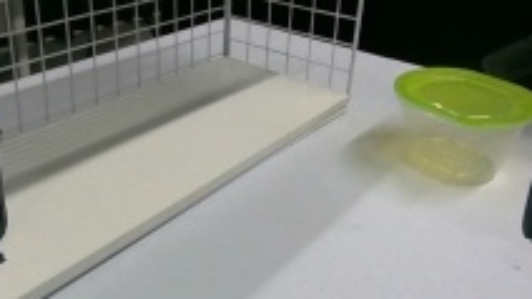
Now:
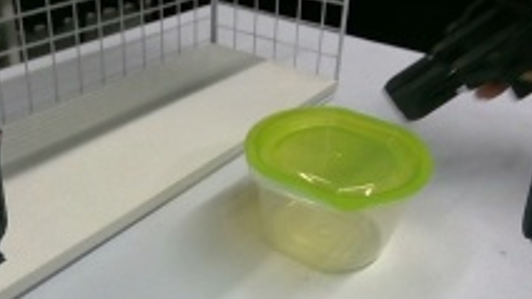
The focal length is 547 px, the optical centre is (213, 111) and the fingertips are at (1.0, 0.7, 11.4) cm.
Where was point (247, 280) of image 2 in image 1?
[262, 290]
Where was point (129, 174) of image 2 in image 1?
[145, 184]
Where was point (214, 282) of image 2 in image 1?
[230, 292]
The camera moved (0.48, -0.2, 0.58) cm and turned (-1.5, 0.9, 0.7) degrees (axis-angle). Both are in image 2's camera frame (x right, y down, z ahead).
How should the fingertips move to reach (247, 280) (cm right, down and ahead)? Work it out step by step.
Match in image 1: (262, 290)
Lens distortion: small
Without the rotation = (262, 290) rotated by (1.5, -0.9, -0.7) degrees = (255, 274)
Shift in x = 255 - 247 = 8 px, too small to triangulate
Estimated depth ~ 30.2 cm
Right of the camera = (x - centre x) * depth / focal length = (247 - 213) * 30.2 / 547 = 1.9 cm
Down from the camera = (y - centre y) * depth / focal length = (280 - 111) * 30.2 / 547 = 9.3 cm
Offset = (right, down, depth) - fingertips = (1.9, 9.3, 30.2) - (1.0, 0.7, 11.4) = (0.9, 8.6, 18.8) cm
Is that point where the fingertips would close? no
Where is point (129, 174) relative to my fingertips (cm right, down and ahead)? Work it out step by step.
Match in image 1: (145, 184)
Lens distortion: small
Without the rotation = (145, 184) rotated by (1.5, -0.9, -0.7) degrees = (137, 170)
Shift in x = 137 - 129 = 8 px, too small to triangulate
Estimated depth ~ 36.8 cm
Right of the camera = (x - centre x) * depth / focal length = (129 - 213) * 36.8 / 547 = -5.7 cm
Down from the camera = (y - centre y) * depth / focal length = (174 - 111) * 36.8 / 547 = 4.2 cm
Offset = (right, down, depth) - fingertips = (-5.7, 4.2, 36.8) - (1.0, 0.7, 11.4) = (-6.7, 3.5, 25.4) cm
Is that point where the fingertips would close? no
